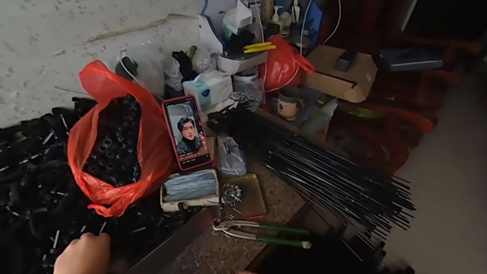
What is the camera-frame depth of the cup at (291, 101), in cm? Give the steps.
Opposite edges: (289, 86), (289, 120)
True size across the view ~ 12.7 cm
Size in the image = 120 - 86 = 34 px
Focal length ~ 240 px
Depth = focal length * true size / size in the image = 240 * 12.7 / 34 = 89.6 cm
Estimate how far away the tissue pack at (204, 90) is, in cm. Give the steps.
Opposite edges: (185, 95), (227, 73)
True size across the view ~ 15.9 cm
Size in the image = sqrt((227 - 185)**2 + (95 - 73)**2) = 47 px
Depth = focal length * true size / size in the image = 240 * 15.9 / 47 = 81.2 cm
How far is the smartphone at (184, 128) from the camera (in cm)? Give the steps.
Opposite edges: (178, 97), (196, 167)
True size across the view ~ 16.8 cm
Size in the image = sqrt((196 - 178)**2 + (167 - 97)**2) = 72 px
Depth = focal length * true size / size in the image = 240 * 16.8 / 72 = 56.0 cm
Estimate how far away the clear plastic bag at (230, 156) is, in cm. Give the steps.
Opposite edges: (231, 136), (231, 175)
True size across the view ~ 10.2 cm
Size in the image = 175 - 136 = 39 px
Depth = focal length * true size / size in the image = 240 * 10.2 / 39 = 62.8 cm
